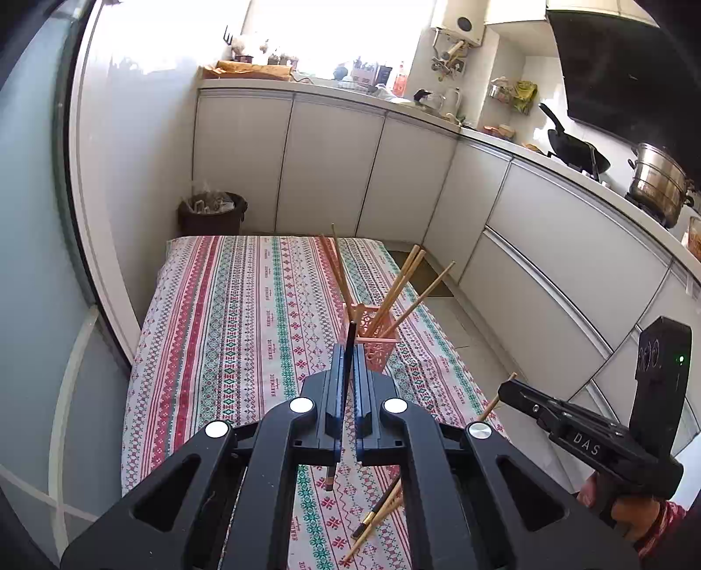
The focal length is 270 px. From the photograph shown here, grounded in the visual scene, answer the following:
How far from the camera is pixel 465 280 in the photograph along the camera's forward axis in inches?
44.36

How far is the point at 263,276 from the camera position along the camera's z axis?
566 millimetres

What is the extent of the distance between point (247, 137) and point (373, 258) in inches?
28.44

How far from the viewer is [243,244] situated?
25.13 inches

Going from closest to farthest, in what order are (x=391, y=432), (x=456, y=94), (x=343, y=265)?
(x=391, y=432) < (x=343, y=265) < (x=456, y=94)

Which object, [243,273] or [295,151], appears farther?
[295,151]

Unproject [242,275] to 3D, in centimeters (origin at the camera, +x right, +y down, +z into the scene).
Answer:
(-23.1, -2.5, 55.0)

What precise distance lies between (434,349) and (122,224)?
2.364 ft

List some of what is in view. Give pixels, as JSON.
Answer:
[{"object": "dark chopstick", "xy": [349, 351]}]

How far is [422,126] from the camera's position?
1041mm

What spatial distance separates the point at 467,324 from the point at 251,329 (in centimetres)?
96.2

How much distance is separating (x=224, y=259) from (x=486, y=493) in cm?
63.4

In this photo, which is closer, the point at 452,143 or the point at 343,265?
the point at 343,265

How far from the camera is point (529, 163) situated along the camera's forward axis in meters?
0.744

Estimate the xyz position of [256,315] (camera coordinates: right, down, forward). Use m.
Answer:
(-0.172, 0.052, 0.477)

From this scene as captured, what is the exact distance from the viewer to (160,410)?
0.276 metres

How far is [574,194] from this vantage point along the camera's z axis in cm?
58.9

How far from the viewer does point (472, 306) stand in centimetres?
112.2
